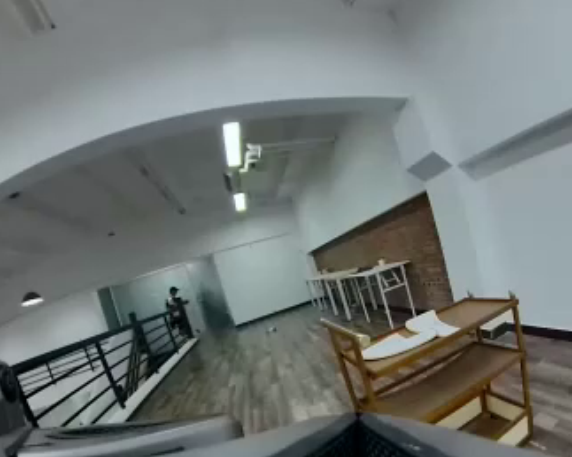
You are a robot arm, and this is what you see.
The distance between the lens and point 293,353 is 3.242 meters.
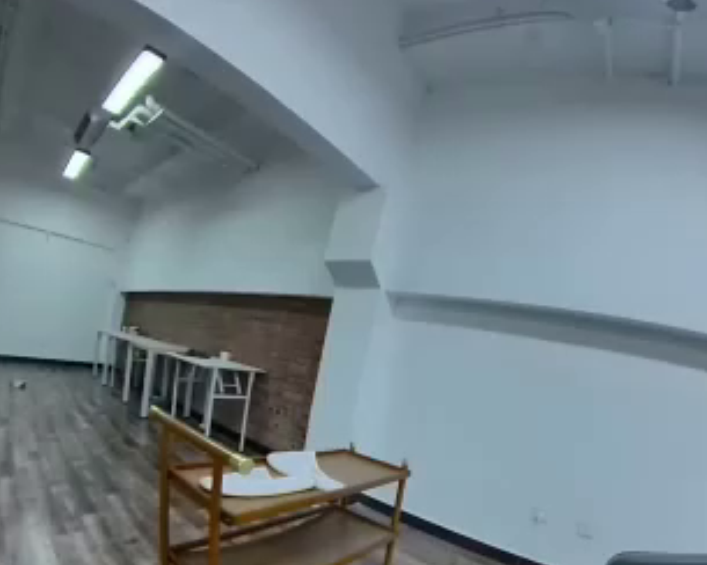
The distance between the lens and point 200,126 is 3.961 meters.
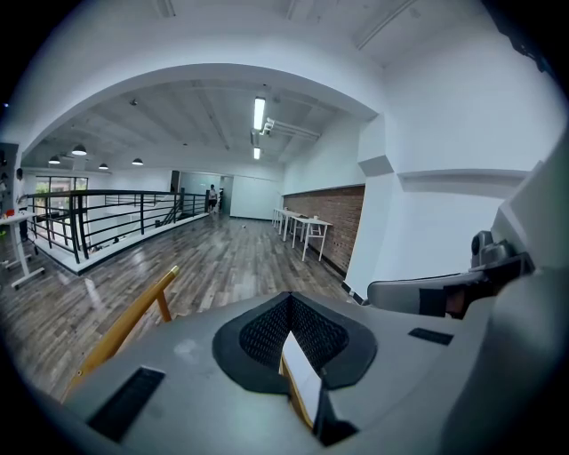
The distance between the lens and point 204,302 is 1.081 meters.
